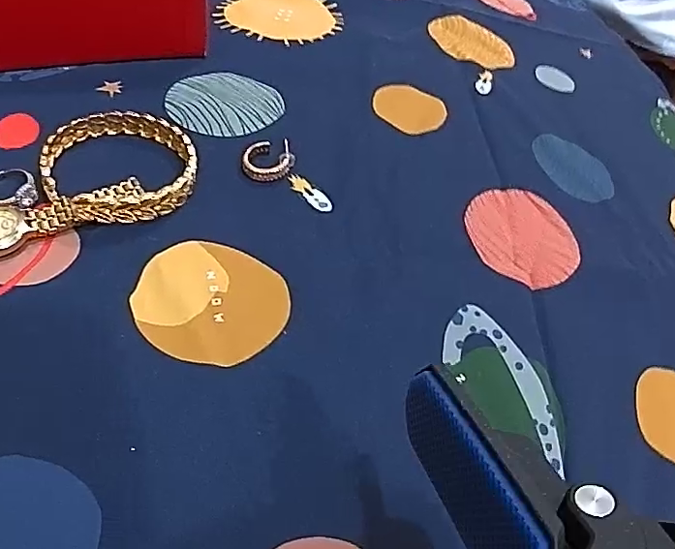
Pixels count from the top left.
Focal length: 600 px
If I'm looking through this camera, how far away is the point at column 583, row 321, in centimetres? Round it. 19 cm
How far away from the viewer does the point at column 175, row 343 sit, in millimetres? 162 mm
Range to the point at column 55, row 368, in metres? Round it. 0.15 m
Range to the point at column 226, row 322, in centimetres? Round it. 17 cm
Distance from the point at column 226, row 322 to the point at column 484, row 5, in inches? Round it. 12 in
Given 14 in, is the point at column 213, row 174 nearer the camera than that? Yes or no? Yes
